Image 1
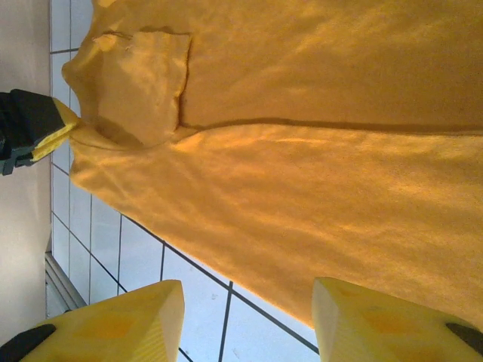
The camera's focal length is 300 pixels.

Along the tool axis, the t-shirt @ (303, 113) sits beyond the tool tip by 109 millimetres.
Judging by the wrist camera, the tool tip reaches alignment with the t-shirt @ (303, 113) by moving up.
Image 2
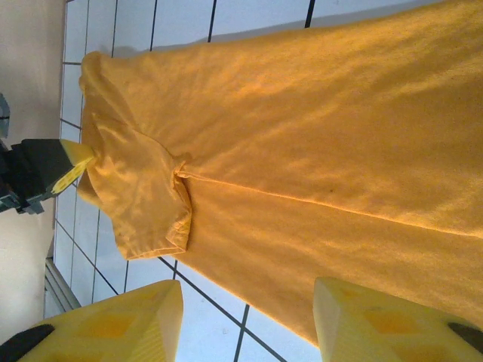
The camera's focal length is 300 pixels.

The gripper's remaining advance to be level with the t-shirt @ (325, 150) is 104 millimetres.
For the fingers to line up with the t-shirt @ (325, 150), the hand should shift 49 millimetres to the right.
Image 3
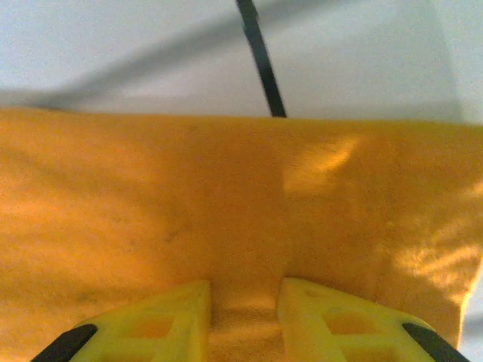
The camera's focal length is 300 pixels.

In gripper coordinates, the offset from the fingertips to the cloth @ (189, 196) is 17 millimetres to the left, 32 millimetres up and 5 millimetres forward.
